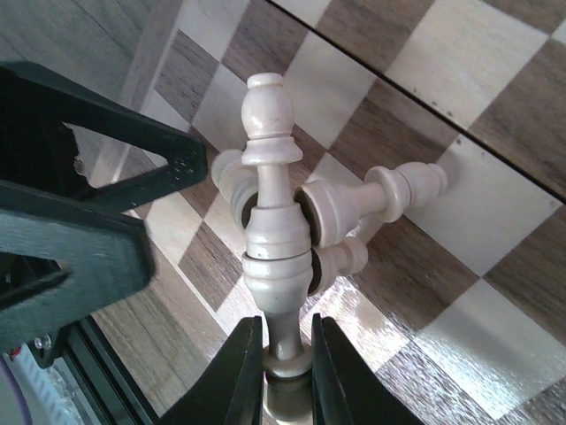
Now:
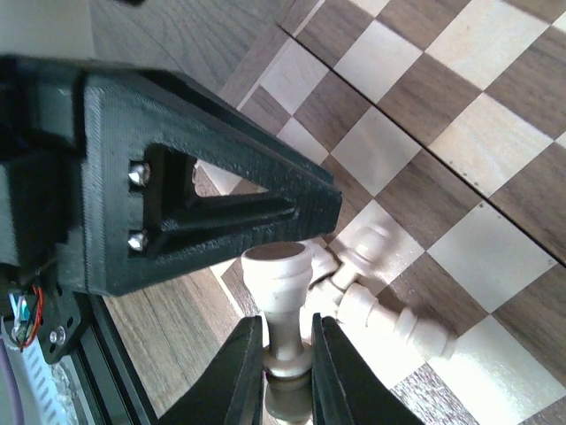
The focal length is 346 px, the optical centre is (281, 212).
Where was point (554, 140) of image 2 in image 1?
[549, 36]
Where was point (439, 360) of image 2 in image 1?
[427, 337]
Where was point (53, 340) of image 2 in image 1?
[38, 346]
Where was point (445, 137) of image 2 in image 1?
[404, 57]
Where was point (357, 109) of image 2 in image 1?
[293, 39]
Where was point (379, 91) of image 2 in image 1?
[317, 9]
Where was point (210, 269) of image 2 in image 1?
[166, 258]
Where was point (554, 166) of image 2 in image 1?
[552, 72]
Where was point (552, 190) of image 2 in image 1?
[550, 107]
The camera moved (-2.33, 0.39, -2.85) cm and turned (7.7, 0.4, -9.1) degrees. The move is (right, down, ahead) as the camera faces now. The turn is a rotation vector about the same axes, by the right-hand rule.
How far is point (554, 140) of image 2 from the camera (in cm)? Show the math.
Same point in image 1: (549, 36)
Lens distortion: small
With the camera's turn undone = (549, 36) rotated by (-7.7, -0.4, 9.1) degrees = (552, 133)
Parallax in y = 133 − 140 = -7 px, too small to triangulate
Estimated depth ≈ 11.9 cm
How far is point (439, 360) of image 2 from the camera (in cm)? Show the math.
Same point in image 1: (427, 337)
Lens distortion: small
With the camera's turn undone = (427, 337) rotated by (-7.7, -0.4, 9.1) degrees = (407, 415)
Parallax in y = 415 − 360 = 55 px
Pixels from centre = 415 − 212 = 203 px
Depth = (focal length × move down − pixels from centre × move ahead) / parallax = (346 × 0.39 − 203 × (-2.85)) / 55 = (134.94 − (-578.55)) / 55 = 713.49 / 55 = 13.0 cm
